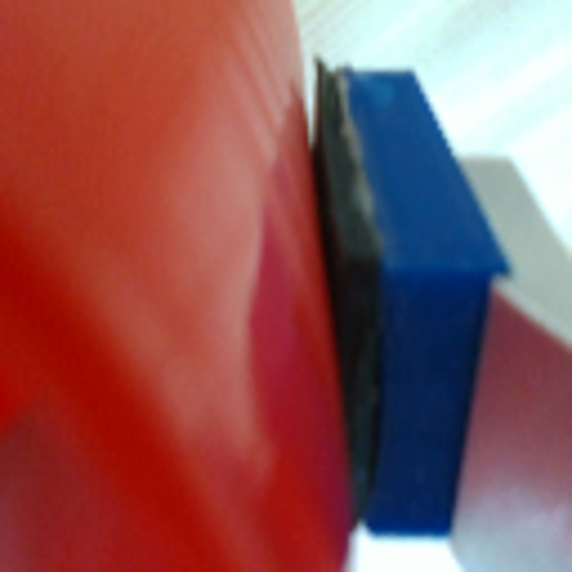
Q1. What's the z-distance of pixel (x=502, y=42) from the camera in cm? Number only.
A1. 17.0

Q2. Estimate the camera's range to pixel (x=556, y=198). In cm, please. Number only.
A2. 18.9

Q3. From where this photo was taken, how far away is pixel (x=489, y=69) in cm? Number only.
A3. 17.3

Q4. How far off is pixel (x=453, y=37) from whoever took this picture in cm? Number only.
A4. 16.9

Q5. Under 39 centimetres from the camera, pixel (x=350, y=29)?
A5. Yes.

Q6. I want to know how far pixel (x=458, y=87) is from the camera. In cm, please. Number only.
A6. 17.4

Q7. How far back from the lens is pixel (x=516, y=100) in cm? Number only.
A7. 17.6

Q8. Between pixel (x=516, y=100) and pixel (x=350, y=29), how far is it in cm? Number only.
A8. 5.6

